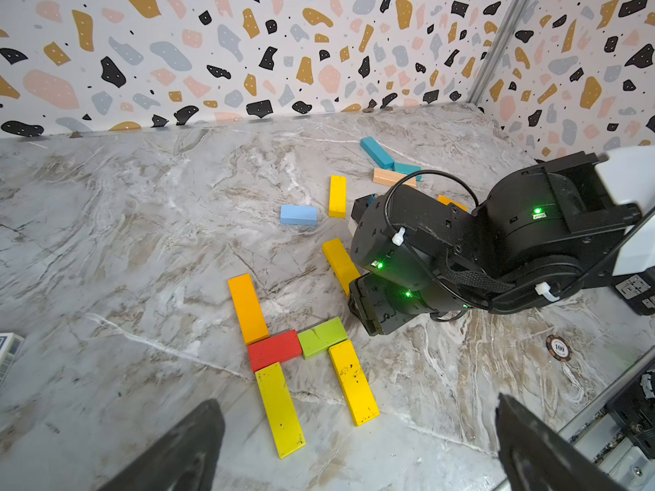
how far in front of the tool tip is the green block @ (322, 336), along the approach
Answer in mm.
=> around 212 mm
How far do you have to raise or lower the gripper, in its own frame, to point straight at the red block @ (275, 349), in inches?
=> down: 6.3 in
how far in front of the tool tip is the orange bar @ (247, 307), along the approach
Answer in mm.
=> around 229 mm
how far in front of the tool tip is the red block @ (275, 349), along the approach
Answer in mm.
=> around 190 mm
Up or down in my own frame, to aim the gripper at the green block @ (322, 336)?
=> down
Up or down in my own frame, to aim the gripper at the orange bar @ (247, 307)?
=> down
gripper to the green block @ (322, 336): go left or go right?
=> left
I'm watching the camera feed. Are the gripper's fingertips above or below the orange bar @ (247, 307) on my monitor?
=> below
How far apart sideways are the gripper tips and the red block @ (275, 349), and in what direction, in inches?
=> left: 4.0 in
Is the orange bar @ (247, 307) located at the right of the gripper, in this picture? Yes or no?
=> no
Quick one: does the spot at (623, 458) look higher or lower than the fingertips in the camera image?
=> lower
